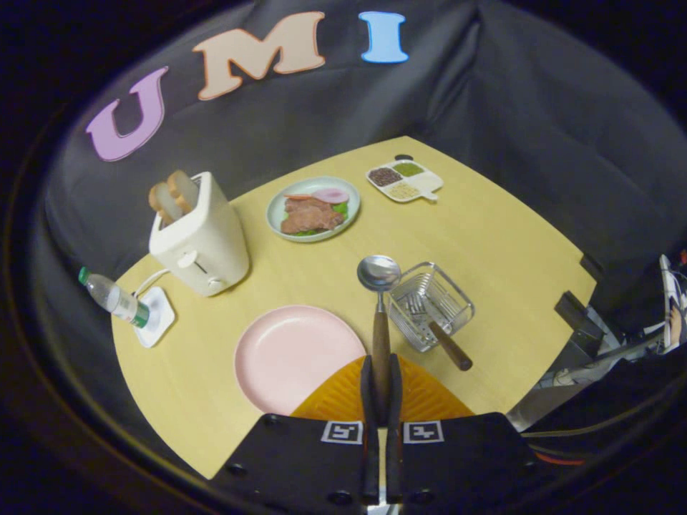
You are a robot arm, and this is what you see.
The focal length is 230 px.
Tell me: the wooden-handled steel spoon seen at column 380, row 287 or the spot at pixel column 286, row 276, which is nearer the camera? The wooden-handled steel spoon seen at column 380, row 287
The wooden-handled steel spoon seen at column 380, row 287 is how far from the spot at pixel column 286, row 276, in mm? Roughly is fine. 232 mm
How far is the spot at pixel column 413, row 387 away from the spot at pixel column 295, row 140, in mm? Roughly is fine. 763 mm
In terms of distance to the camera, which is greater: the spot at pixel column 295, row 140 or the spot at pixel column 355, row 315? The spot at pixel column 295, row 140
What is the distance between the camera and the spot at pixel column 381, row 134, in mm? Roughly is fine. 747 mm
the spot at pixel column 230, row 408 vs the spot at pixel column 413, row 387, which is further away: The spot at pixel column 230, row 408
